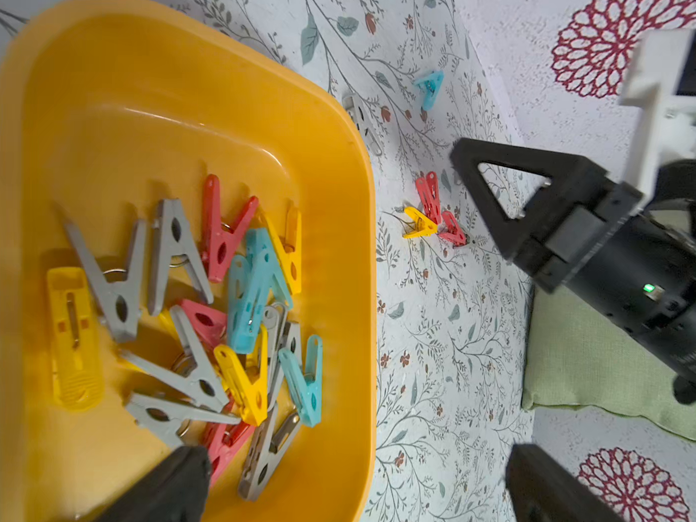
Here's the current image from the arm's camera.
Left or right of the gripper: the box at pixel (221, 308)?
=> Left.
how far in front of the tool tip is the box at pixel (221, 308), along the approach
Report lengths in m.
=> 0.106 metres.
